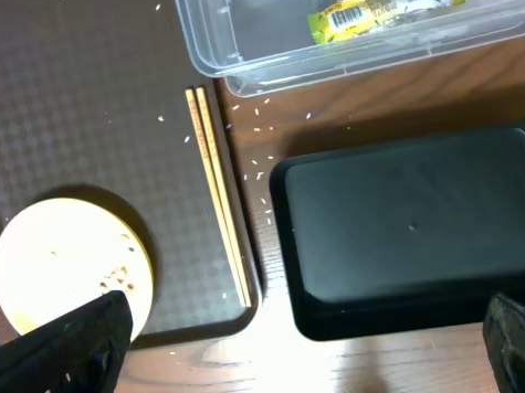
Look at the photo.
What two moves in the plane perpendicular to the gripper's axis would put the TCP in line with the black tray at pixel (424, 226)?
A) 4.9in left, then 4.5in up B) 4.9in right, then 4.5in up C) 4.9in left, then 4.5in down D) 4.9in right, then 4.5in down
D
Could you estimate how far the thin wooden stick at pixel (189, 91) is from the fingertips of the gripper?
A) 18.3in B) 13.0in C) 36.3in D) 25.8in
B
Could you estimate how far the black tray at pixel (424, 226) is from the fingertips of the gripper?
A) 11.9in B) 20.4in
A
